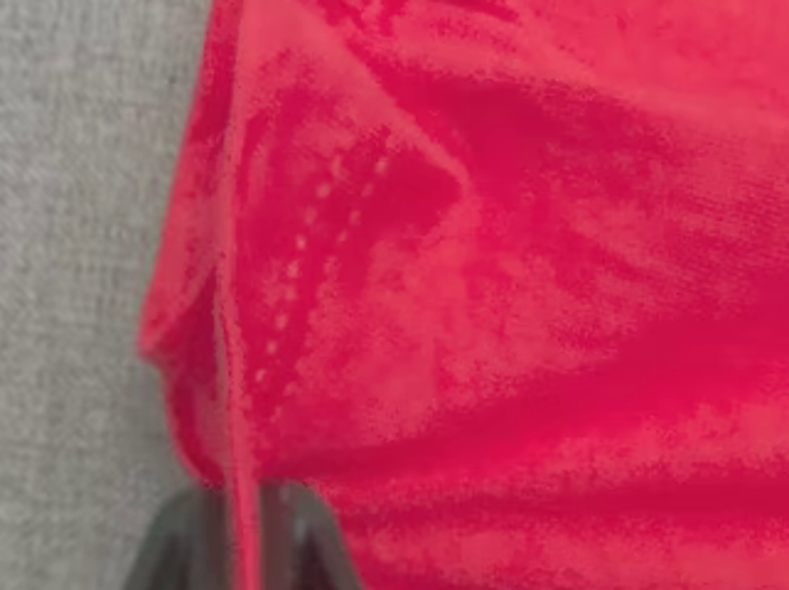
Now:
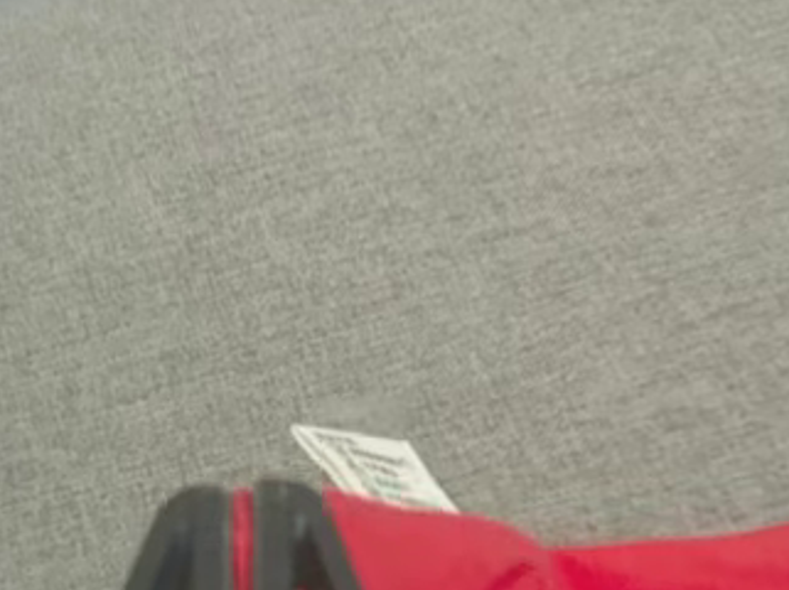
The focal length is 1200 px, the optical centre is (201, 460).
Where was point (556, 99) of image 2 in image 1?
out of view
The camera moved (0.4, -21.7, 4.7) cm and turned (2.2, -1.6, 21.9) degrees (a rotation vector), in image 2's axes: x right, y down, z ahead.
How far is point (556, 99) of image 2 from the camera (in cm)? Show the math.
Match in image 1: out of view, so can't triangulate
Depth ≈ 21.9 cm
